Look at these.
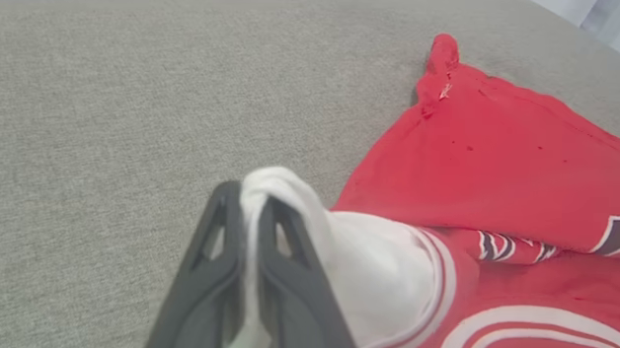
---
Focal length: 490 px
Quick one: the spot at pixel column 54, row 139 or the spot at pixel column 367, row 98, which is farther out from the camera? It would be the spot at pixel column 367, row 98.
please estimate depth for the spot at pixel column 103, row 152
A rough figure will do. It's roughly 268 millimetres from the lens.
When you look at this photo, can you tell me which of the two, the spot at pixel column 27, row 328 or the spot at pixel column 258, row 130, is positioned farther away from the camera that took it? That would be the spot at pixel column 258, row 130.
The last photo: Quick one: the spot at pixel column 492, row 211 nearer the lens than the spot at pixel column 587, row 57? yes
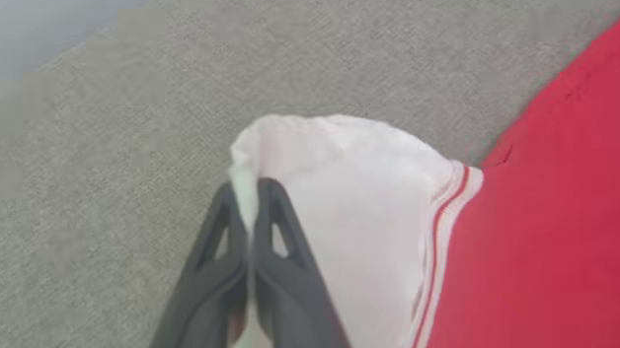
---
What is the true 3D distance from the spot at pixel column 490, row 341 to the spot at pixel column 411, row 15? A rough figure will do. 196 millimetres or so.
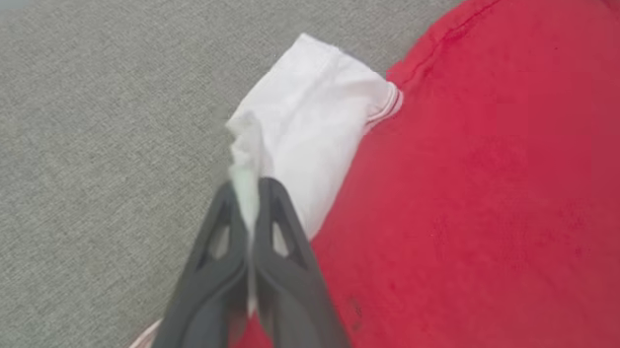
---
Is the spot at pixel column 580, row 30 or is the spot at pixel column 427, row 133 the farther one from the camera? I think the spot at pixel column 580, row 30.
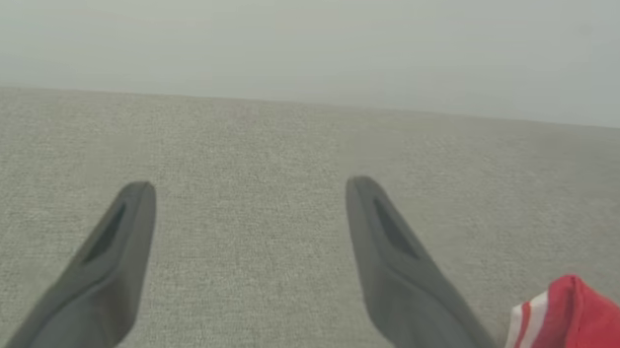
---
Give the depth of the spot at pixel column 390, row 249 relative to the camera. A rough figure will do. About 85 millimetres from the camera.
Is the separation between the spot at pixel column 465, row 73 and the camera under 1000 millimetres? yes
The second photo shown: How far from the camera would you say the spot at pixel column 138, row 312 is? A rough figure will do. Estimated at 224 millimetres.
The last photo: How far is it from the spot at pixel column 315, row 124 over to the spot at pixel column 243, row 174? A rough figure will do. Close to 113 millimetres.
